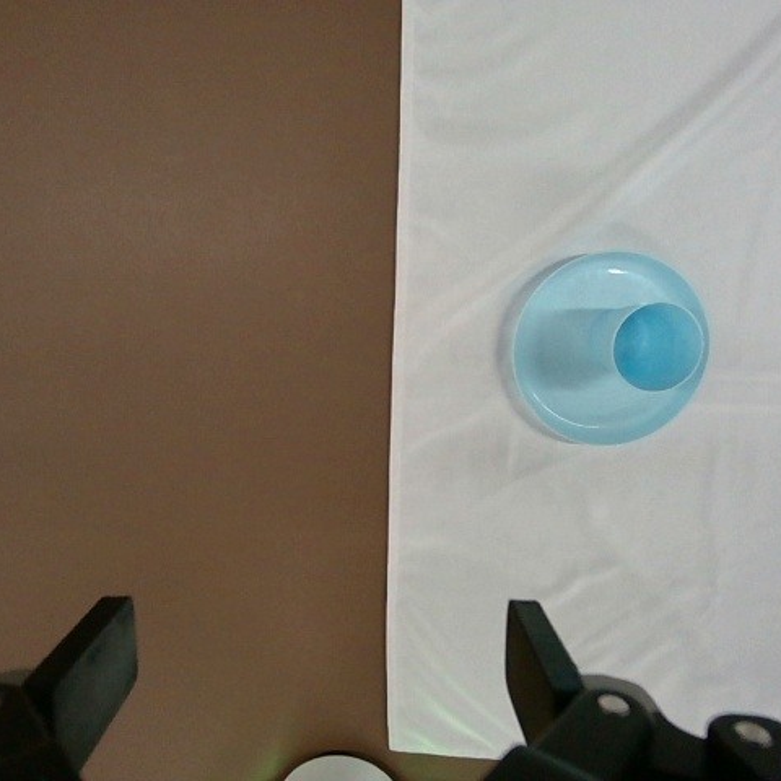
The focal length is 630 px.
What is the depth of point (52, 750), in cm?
8.7
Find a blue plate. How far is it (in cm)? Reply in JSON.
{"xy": [594, 410], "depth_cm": 61.4}
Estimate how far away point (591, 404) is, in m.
0.61
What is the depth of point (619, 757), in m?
0.09
